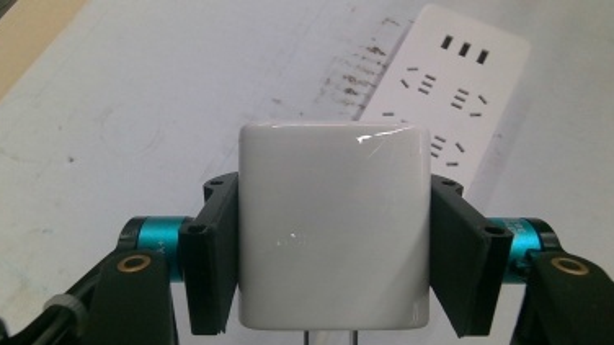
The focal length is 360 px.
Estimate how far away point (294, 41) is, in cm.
30.6
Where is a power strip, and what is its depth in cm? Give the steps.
Pixel: (448, 84)
Endpoints: (390, 65), (500, 115)
Span in the image = √((500 − 390)² + (115 − 65)²) = 121 px
Physical span ≈ 8.5 cm
Distance from the camera = focal length × physical span / span in the image = 360 × 8.5 / 121 = 25.3 cm
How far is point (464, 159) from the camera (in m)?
0.238
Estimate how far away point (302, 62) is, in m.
0.299
